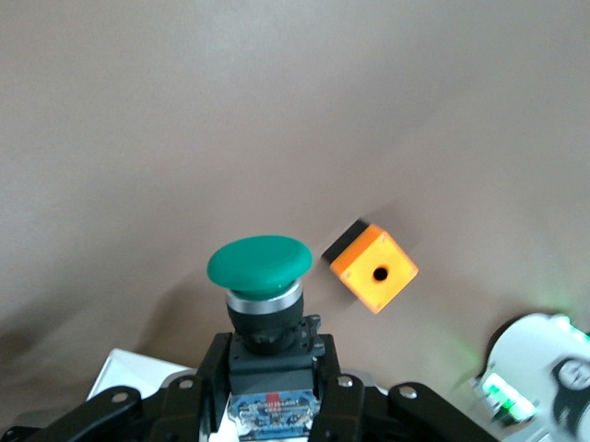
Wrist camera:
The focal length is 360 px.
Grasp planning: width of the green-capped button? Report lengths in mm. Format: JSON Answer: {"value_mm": 38}
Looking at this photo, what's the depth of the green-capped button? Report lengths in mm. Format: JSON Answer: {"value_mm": 126}
